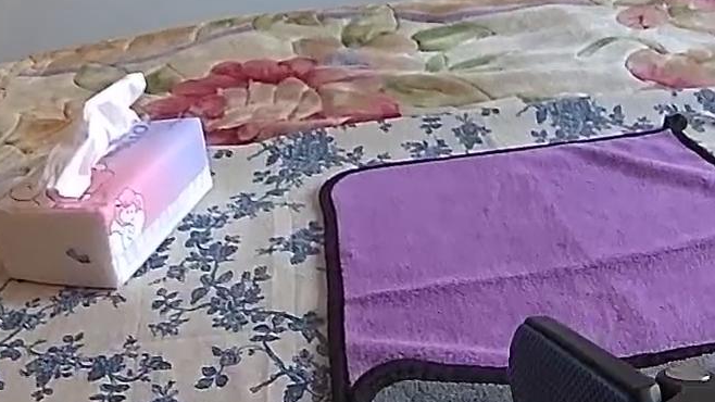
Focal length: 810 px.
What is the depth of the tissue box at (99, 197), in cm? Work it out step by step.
Real size ≈ 8.8 cm
Edges: (51, 154), (156, 247)
Size in pixels = √((156 - 51)² + (247 - 154)²) = 140 px
Distance = focal length × real size / size in pixels = 810 × 8.8 / 140 = 50.9 cm
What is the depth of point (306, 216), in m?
0.540
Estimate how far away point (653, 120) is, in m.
0.609
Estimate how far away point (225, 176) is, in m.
0.627
